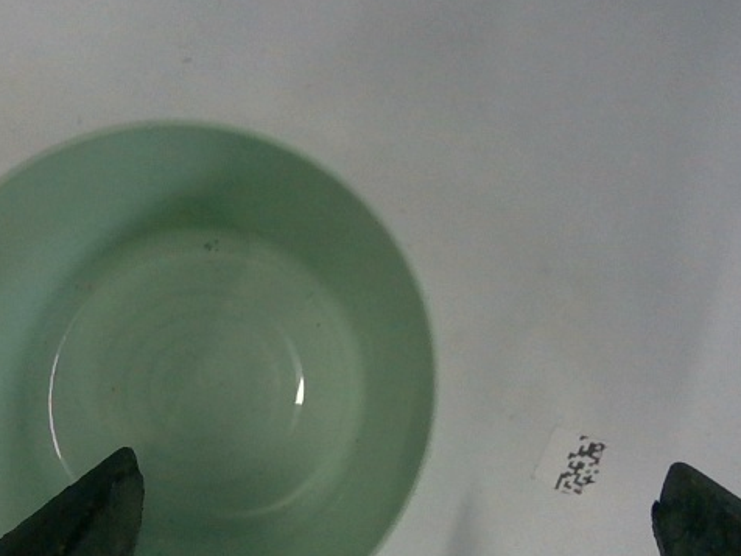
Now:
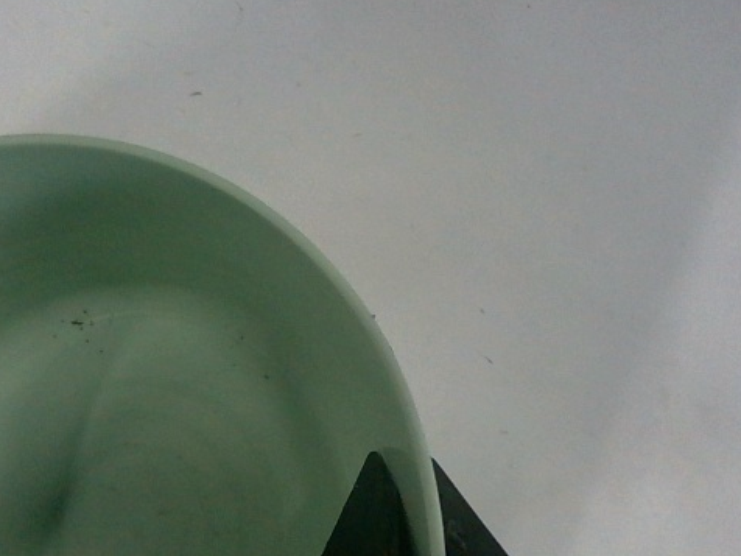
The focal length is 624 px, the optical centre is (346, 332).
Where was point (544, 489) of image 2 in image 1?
[451, 338]
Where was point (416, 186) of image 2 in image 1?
[352, 123]
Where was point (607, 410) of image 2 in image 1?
[499, 282]
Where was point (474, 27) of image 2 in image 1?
[395, 5]
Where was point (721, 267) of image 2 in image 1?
[588, 177]
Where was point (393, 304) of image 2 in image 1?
hidden
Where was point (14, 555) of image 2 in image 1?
[71, 379]
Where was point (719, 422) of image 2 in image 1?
[586, 291]
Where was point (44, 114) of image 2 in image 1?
[80, 79]
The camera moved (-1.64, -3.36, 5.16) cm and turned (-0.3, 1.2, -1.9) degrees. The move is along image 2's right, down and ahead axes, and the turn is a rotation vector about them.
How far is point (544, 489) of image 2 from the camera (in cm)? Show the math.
In image 1: (451, 338)
Lens distortion: small
Corrected for the turn = (451, 338) rotated by (0.3, -1.2, 1.9) degrees = (437, 338)
Disparity in y = 338 − 489 = -151 px
Pixels from centre = 338 − 332 = 6 px
Depth = (focal length × move down − pixels from centre × move ahead) ÷ disparity = (624 × (-3.36) − 6 × 5.16) ÷ (-151) = (-2096.64 − 30.96) ÷ (-151) = -2127.6 ÷ (-151) = 14.1 cm
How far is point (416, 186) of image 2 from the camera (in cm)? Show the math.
In image 1: (352, 123)
Lens distortion: small
Corrected for the turn = (352, 123) rotated by (0.3, -1.2, 1.9) degrees = (346, 119)
Disparity in x = 346 − 416 = -70 px
Pixels from centre = 346 − 346 = 0 px
Depth = (focal length × move right − pixels from centre × move ahead) ÷ disparity = (624 × (-1.64) − 0 × 5.16) ÷ (-70) = (-1023.36 − 0) ÷ (-70) = -1023.36 ÷ (-70) = 14.6 cm
